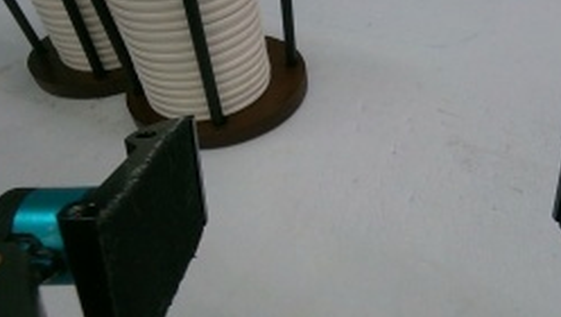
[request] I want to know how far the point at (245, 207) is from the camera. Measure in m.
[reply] 0.237 m
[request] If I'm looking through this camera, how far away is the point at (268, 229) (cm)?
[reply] 22.4 cm
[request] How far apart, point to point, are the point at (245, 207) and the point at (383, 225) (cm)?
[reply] 6.6 cm
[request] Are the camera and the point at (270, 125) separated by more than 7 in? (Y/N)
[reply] Y
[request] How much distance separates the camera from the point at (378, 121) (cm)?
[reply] 27.0 cm
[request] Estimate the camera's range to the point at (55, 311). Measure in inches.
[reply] 8.2 in
